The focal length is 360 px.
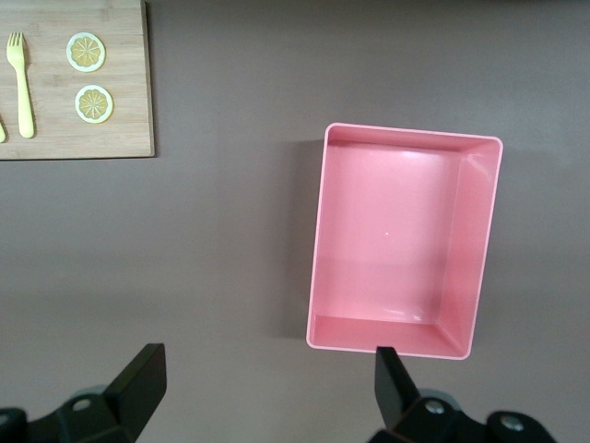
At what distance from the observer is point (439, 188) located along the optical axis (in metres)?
0.586

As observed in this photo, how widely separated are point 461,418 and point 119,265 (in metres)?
0.619

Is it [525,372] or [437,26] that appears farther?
[525,372]

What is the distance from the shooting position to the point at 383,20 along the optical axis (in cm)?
55.4

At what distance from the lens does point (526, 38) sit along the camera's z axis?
1.817 ft

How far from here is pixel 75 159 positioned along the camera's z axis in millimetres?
584

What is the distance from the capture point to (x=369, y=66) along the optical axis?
0.564m

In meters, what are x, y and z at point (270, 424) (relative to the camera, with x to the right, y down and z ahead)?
(-0.049, 0.366, 0.645)

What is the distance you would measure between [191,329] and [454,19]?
669 mm

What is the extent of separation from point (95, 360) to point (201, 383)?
0.194m

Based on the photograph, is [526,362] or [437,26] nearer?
[437,26]

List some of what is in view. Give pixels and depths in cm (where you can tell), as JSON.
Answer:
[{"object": "board", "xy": [83, 138], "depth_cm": 57.0}, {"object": "bin", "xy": [318, 240]}]

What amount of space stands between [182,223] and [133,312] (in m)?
0.182

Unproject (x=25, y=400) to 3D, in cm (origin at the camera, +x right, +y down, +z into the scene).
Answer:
(-49.5, 32.2, 64.4)

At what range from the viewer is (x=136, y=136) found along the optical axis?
0.570 m

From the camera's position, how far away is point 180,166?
58.8 centimetres

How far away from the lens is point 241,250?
0.605m
